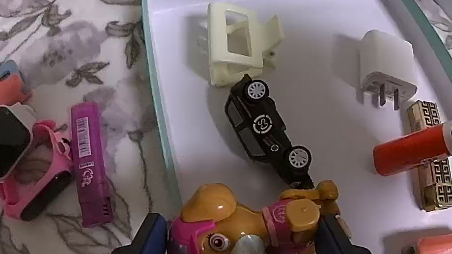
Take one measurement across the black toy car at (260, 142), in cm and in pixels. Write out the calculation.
Actual size ≈ 2.5 cm
Opposite edges: (245, 152), (285, 127)
Apparent size = √((285 − 245)² + (152 − 127)²) = 47 px
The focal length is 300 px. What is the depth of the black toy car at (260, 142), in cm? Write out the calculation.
Distance = focal length × actual size / apparent size = 300 × 2.5 / 47 = 16.0 cm
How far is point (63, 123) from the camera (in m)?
0.185
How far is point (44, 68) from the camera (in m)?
0.198
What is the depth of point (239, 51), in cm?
18.4
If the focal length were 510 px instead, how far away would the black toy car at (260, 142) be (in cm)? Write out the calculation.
Distance = focal length × actual size / apparent size = 510 × 2.5 / 47 = 27.1 cm
